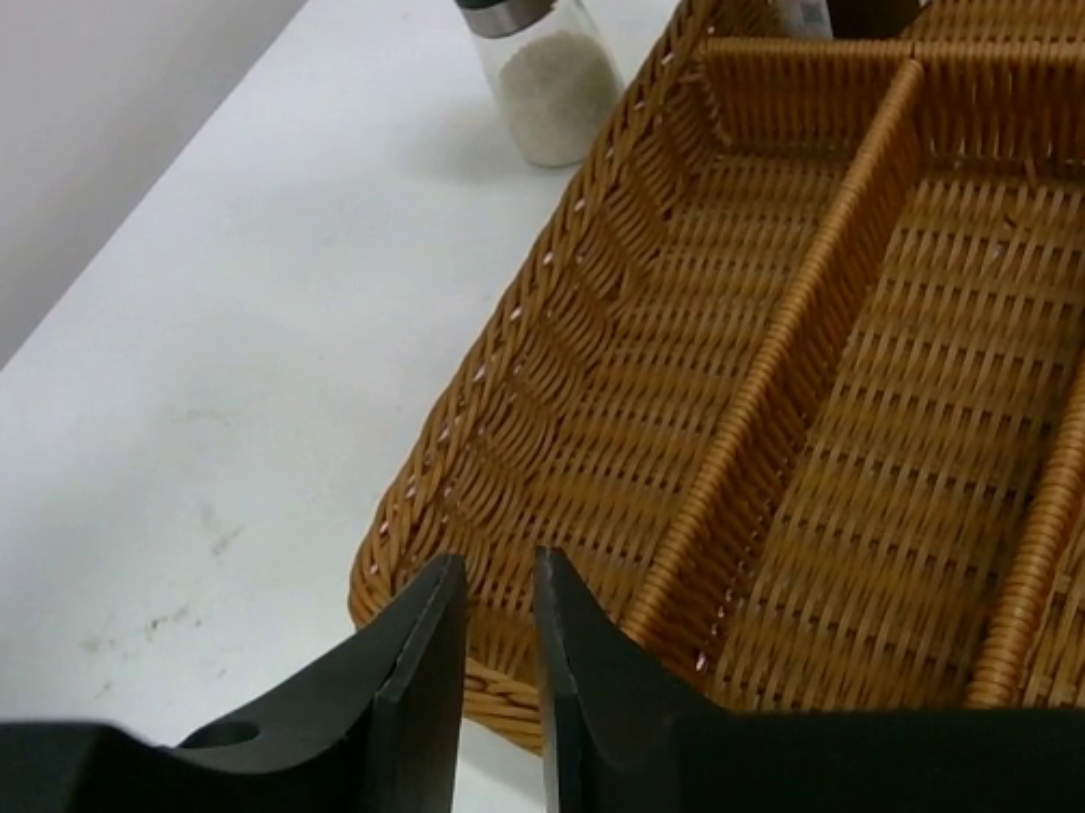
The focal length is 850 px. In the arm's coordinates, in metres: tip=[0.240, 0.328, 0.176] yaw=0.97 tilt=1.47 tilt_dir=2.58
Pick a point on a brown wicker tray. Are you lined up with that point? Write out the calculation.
Brown wicker tray: pixel (805, 380)
Where the gripper would land if lowered vertically: (705, 766)
Gap right in the image: about 0.057 m
Gap up in the image: about 0.114 m
Image right, in the arm's axes = (cos(yaw), sin(yaw)) = (cos(0.97), sin(0.97)) = (0.565, 0.825)
Image up, in the arm's axes = (-sin(yaw), cos(yaw)) = (-0.825, 0.565)
Move = gap right * image right + gap up * image up = 0.057 * (0.565, 0.825) + 0.114 * (-0.825, 0.565) = (-0.062, 0.111) m
New position = tip + move = (0.240, 0.328) + (-0.062, 0.111) = (0.178, 0.439) m
Length of the move = sqrt((-0.062)^2 + 0.111^2) = 0.127 m
Lined up (within 0.02 m)? 0.127 >= 0.02, so no
